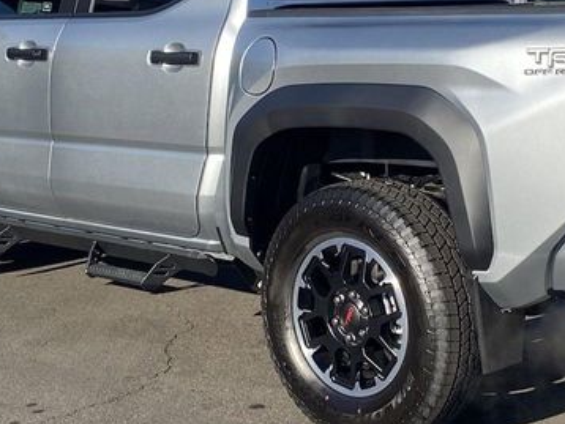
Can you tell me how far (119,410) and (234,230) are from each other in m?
0.81

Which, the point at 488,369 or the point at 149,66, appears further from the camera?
the point at 149,66

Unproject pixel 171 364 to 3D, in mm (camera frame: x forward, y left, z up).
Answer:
(6018, 470, -647)

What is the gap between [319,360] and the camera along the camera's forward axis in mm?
5113

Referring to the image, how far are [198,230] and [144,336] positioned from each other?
119 cm

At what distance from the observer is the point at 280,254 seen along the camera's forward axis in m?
5.13

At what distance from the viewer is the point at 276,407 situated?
17.7 feet

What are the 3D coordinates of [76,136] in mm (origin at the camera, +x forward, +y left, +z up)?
(5876, 859, 318)

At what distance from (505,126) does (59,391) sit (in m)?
2.27

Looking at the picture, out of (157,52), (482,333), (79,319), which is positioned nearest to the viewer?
(482,333)

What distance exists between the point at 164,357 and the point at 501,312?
6.52 feet

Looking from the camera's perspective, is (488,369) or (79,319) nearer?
(488,369)

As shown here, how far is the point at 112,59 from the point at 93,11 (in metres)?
0.33

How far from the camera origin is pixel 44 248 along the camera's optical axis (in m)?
8.41

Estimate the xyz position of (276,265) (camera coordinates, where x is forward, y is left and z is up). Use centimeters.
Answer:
(515, 2, -20)

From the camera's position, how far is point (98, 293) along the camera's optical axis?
23.9 ft

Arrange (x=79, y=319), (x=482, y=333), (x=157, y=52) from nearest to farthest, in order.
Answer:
(x=482, y=333)
(x=157, y=52)
(x=79, y=319)

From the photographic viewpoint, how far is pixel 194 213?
5.41 meters

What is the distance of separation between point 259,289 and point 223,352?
0.79 meters

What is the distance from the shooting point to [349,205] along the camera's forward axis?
15.8 feet

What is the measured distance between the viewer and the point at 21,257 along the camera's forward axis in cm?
820

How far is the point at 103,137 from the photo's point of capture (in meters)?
5.75

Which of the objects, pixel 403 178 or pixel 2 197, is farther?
pixel 2 197
